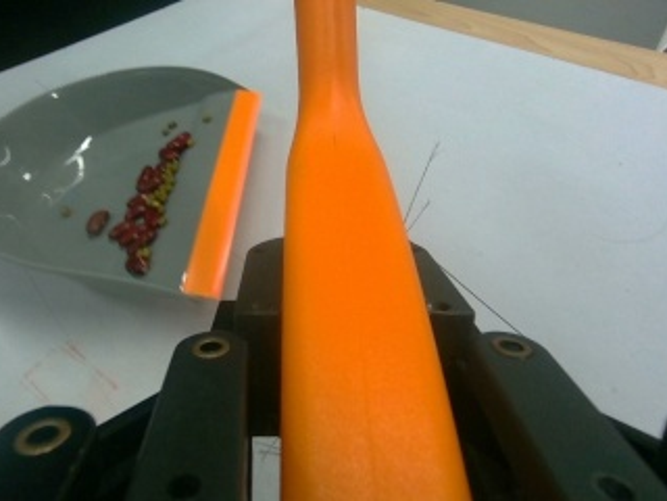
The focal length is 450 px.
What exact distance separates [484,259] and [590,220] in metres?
0.065

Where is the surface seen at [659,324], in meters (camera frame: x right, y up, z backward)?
(0.141, -0.032, -0.209)

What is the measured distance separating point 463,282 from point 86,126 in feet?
0.878

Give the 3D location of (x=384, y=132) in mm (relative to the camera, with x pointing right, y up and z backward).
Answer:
(34, 81, -315)

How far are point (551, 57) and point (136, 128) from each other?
0.338m

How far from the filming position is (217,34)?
1.431 feet

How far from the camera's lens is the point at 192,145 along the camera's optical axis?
0.925 feet

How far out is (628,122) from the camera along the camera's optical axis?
30.9 centimetres

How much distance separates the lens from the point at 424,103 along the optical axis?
33.7 centimetres

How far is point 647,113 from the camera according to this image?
0.314 m

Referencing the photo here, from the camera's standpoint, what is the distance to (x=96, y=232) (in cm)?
25.4

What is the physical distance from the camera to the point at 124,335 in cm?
21.3

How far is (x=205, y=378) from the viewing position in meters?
0.064

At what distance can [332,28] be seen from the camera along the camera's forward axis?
114mm

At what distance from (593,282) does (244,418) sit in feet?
0.705

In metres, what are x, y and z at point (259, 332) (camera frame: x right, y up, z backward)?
(-0.013, -0.015, -0.080)

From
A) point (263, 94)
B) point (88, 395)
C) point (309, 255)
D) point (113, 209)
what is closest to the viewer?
point (309, 255)

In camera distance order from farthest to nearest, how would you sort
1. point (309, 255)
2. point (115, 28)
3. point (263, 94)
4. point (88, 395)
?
point (115, 28), point (263, 94), point (88, 395), point (309, 255)

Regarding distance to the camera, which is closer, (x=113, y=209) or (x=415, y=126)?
(x=113, y=209)

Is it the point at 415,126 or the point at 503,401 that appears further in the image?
the point at 415,126

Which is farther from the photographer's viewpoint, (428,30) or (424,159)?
(428,30)

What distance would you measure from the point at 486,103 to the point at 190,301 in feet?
0.811
